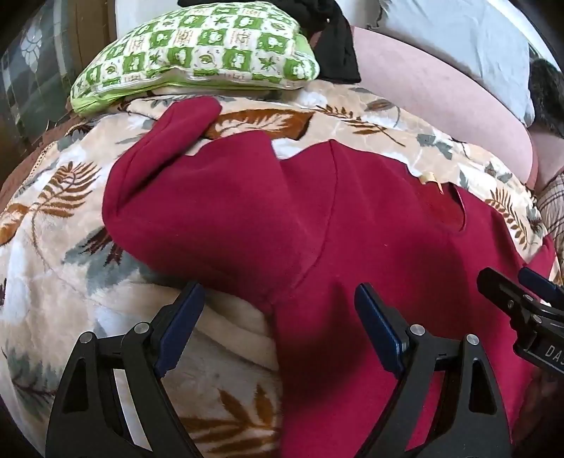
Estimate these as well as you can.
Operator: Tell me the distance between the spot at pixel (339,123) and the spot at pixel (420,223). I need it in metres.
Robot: 0.180 metres
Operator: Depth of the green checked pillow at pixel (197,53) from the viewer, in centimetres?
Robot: 23.2 centimetres
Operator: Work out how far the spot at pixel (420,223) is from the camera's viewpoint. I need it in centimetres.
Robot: 18.8 centimetres
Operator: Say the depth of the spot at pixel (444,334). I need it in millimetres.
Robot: 123 millimetres
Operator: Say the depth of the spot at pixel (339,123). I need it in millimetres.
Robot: 276 millimetres
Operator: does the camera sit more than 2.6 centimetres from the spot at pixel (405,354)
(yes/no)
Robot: yes
